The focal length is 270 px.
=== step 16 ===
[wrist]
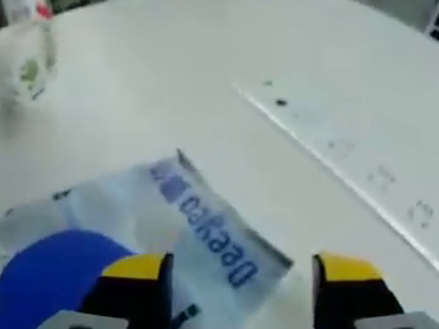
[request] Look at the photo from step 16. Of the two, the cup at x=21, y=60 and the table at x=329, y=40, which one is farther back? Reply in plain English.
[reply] The table sits farther back.
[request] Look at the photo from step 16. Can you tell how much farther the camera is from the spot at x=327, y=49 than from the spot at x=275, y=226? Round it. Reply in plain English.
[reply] by 18 cm
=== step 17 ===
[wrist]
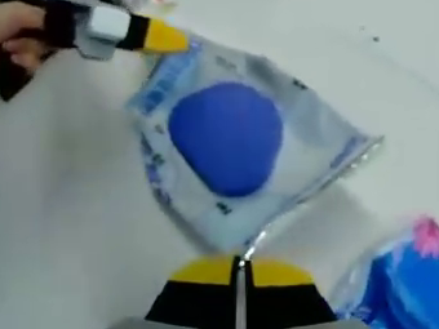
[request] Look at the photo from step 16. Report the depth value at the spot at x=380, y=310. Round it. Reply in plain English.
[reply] Roughly 6 cm from the viewpoint.
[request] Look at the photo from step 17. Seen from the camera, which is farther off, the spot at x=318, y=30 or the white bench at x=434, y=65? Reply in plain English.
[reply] The spot at x=318, y=30, I'd say.
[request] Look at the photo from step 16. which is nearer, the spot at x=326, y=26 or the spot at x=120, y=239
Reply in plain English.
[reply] Looks like the spot at x=120, y=239.
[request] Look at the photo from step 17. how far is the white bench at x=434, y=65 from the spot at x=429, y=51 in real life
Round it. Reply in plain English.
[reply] About 3 cm, straight-line.
